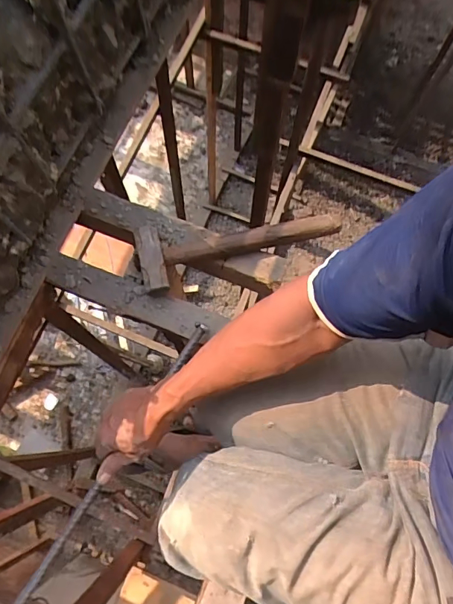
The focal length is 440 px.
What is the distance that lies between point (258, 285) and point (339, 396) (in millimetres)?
232

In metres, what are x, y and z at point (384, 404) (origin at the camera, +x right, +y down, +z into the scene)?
(0.181, 0.118, 0.511)

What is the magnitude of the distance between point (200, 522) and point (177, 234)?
0.402 meters

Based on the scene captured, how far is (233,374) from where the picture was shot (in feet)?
1.588

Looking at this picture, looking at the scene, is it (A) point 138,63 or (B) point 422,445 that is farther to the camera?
(A) point 138,63

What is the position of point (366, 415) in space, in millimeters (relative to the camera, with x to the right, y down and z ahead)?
(163, 132, 515)

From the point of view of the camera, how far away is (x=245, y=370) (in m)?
0.479

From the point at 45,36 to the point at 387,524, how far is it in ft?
2.242

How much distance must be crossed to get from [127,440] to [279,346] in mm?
223

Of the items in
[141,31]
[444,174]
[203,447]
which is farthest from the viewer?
[203,447]

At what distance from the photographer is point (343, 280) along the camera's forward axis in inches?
15.11

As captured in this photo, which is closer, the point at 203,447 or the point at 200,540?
the point at 200,540

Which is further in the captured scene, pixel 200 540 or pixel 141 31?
pixel 141 31

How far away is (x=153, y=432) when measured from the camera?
0.524m

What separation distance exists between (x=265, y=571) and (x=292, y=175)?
1.845 m

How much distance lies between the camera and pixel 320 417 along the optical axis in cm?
52.8

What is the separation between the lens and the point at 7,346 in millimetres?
644

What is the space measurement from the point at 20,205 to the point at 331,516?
54.2 centimetres

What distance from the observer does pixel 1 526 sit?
230.1cm

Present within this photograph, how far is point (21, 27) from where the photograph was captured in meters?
0.511

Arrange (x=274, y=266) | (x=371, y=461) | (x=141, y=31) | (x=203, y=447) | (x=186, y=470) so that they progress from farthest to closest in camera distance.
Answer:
(x=203, y=447) → (x=141, y=31) → (x=274, y=266) → (x=186, y=470) → (x=371, y=461)

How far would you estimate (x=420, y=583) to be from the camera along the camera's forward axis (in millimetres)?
438

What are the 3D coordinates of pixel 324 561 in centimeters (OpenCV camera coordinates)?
(10.3, 27.2, 46.7)
